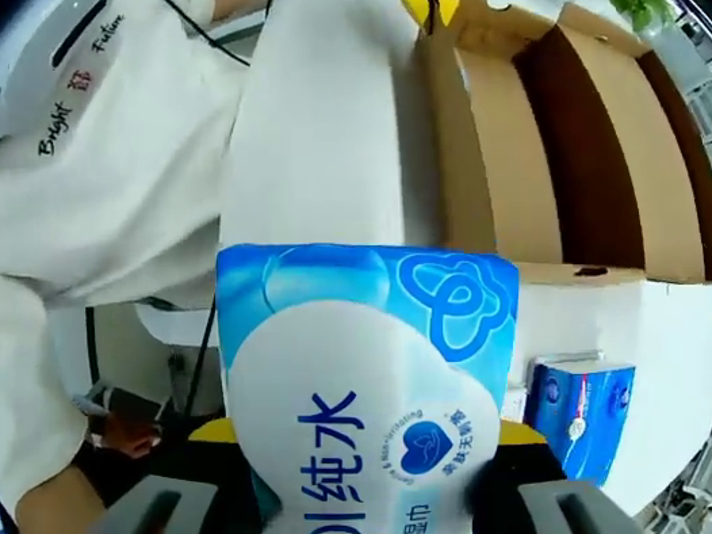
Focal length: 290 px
Estimate how far from the lens point (536, 313) is. (in m) Return JSON.
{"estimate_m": 0.221}
Depth of point (247, 79) from the viewer in m? Return JSON.
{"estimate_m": 0.253}
is point (150, 358) nearer to camera compared to point (470, 470)
Return JSON.
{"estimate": false}
what is distance of point (230, 335) to the camera
(in m) Return JSON.
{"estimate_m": 0.070}
Tell me the distance between the camera and point (372, 327). (in m) Return JSON.
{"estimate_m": 0.068}
How far is point (470, 470) to point (372, 327) in m? Return JSON.
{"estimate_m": 0.052}
